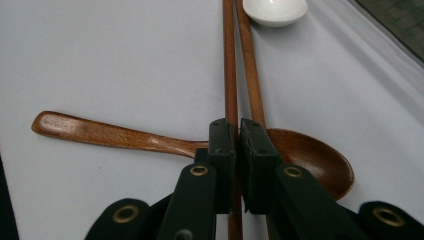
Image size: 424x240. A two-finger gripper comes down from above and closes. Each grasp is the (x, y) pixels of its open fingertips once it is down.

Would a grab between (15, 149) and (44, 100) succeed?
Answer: No

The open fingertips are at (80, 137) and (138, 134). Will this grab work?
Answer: No

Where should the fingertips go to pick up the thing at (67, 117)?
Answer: [[100, 165], [118, 108]]

